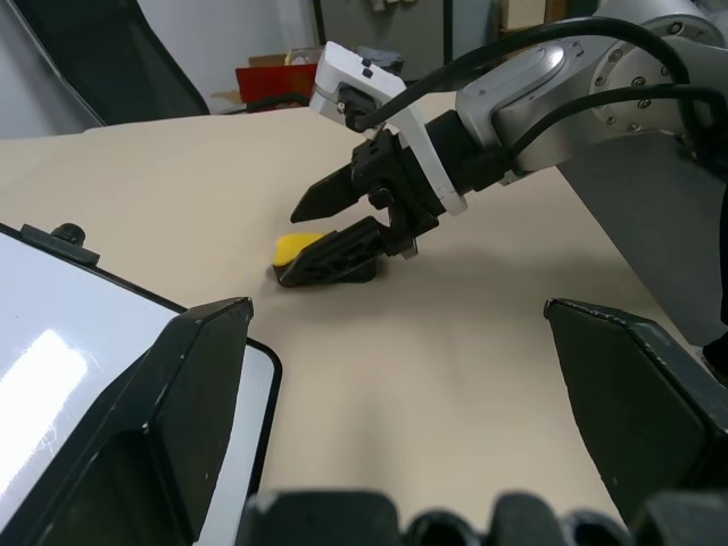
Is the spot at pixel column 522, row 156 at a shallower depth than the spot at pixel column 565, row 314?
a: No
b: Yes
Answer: a
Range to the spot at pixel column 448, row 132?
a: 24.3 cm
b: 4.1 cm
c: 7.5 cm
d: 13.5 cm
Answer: a
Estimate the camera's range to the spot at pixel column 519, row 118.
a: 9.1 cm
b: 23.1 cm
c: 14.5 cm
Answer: b
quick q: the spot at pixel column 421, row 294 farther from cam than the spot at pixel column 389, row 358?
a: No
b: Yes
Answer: b
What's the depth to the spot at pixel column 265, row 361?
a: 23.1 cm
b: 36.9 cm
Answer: a
